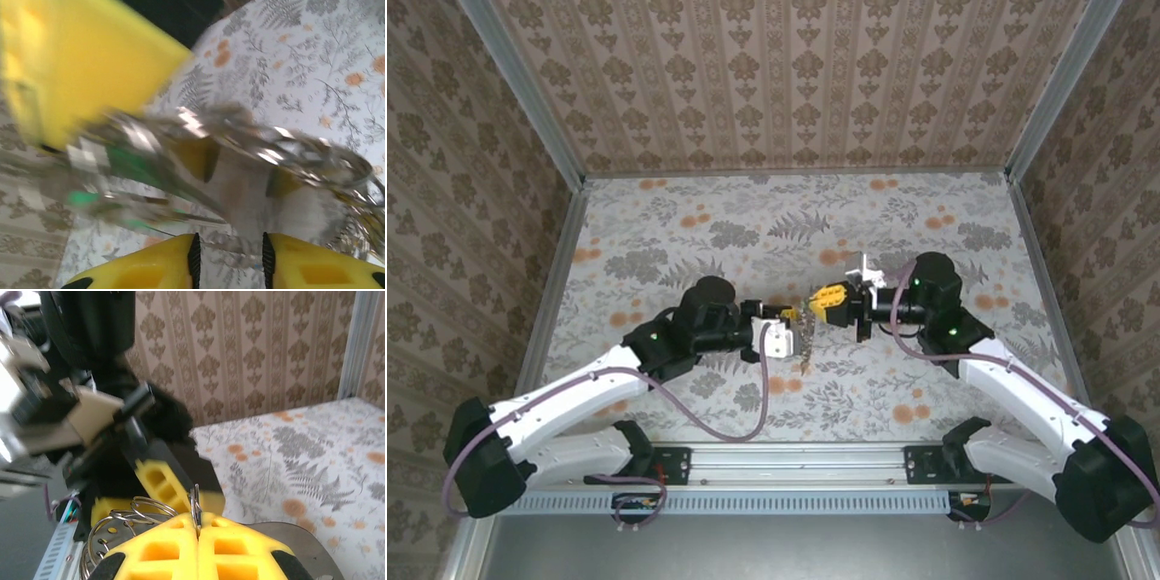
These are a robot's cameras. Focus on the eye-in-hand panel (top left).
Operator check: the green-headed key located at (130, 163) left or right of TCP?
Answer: It's left for the green-headed key located at (130, 163).
